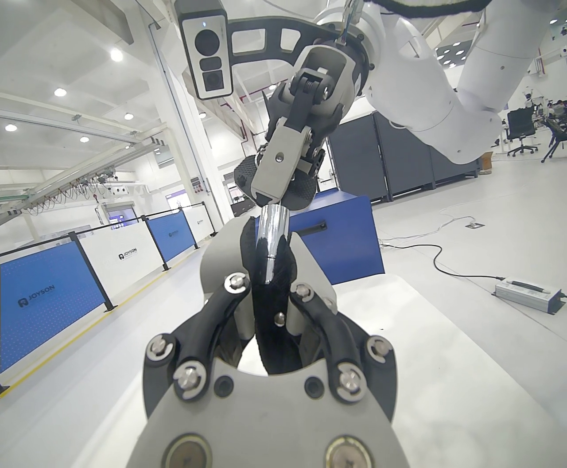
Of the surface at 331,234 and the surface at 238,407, the surface at 238,407 is higher.
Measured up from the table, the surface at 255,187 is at 0.307 meters.
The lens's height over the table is 0.304 meters.
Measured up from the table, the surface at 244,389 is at 0.254 meters.
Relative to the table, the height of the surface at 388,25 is 0.424 meters.
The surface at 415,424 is 0.000 meters above the table.
